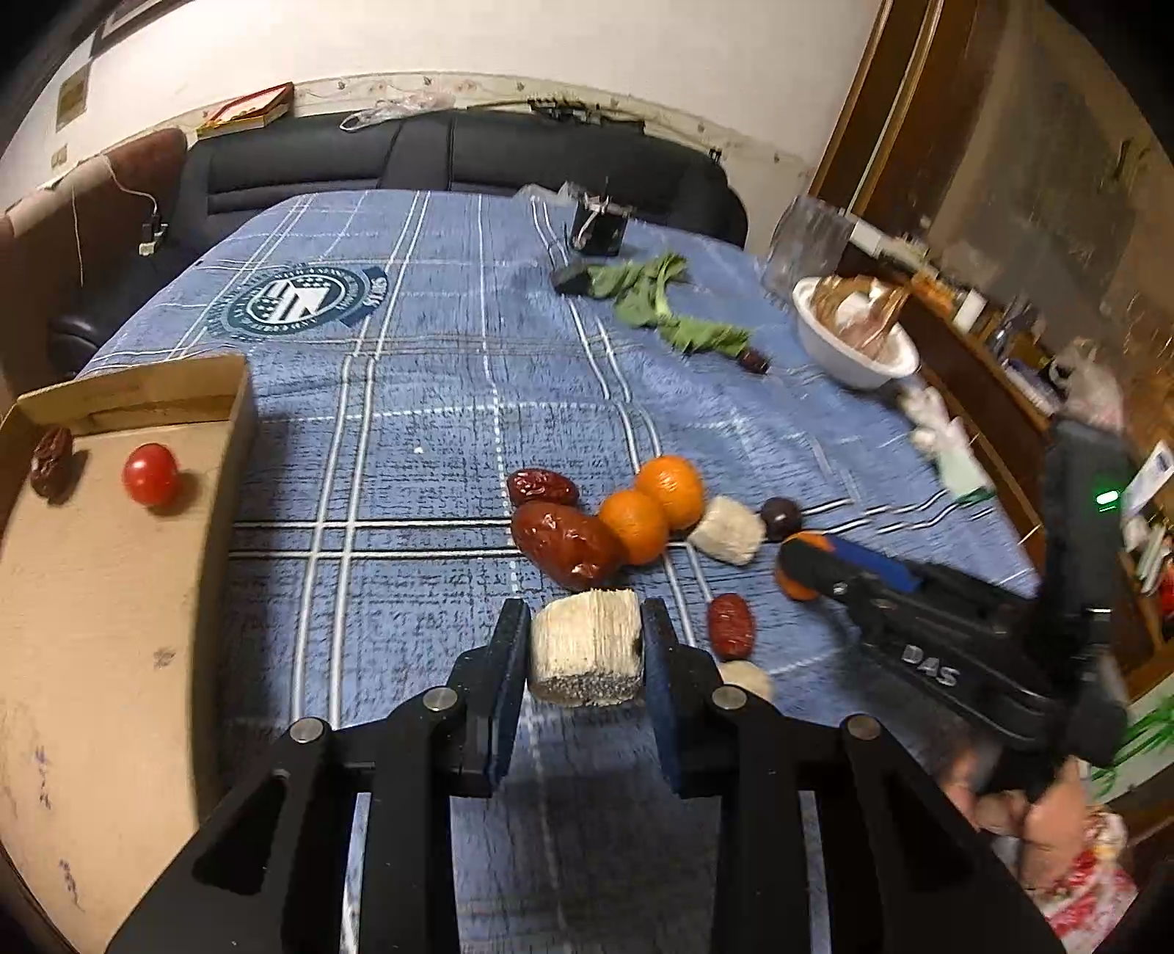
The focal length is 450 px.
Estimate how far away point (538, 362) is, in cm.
27.9
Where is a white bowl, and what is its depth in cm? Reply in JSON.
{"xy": [829, 352], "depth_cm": 36.0}
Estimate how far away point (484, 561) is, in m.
0.183
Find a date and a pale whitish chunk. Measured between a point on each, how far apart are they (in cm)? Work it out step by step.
Date: at (532, 481), depth ≈ 19.6 cm
Pale whitish chunk: at (731, 531), depth ≈ 20.0 cm
Gap across the image ≈ 9.3 cm
Depth gap = 20.0 - 19.6 = 0.4 cm
Total distance = √(gap across the image² + depth gap²) = √(9.3² + 0.4²) = 9.3 cm
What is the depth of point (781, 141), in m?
1.097
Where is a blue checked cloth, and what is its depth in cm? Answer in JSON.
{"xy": [376, 561], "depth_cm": 16.9}
